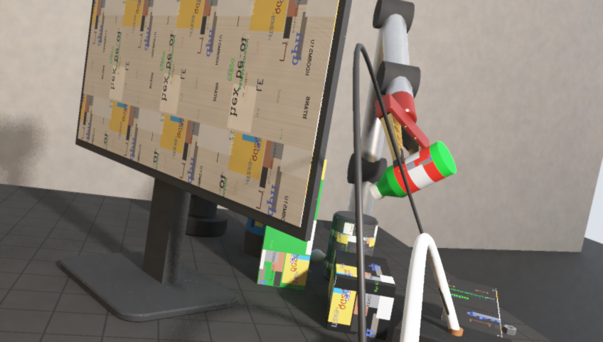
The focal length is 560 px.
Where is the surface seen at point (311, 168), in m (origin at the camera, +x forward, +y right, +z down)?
(0.540, 0.010, -0.002)

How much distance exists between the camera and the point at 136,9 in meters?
0.806

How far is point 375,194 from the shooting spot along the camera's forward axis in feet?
3.181

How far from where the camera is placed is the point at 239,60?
2.057 ft

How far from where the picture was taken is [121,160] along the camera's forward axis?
822 mm

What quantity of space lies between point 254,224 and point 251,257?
0.189 ft

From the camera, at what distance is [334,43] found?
525 millimetres

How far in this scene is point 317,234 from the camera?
1.232m

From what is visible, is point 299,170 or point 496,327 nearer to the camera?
point 299,170

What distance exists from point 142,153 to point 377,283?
0.362m

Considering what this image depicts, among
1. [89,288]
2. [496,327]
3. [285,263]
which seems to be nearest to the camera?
[496,327]

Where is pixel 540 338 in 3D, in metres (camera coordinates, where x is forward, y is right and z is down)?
(0.812, 0.344, 0.241)

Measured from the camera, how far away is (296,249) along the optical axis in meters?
0.837

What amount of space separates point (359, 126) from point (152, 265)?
1.884ft

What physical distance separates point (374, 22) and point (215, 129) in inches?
27.55

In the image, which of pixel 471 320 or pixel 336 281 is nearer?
pixel 471 320

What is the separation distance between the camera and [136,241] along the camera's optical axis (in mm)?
952
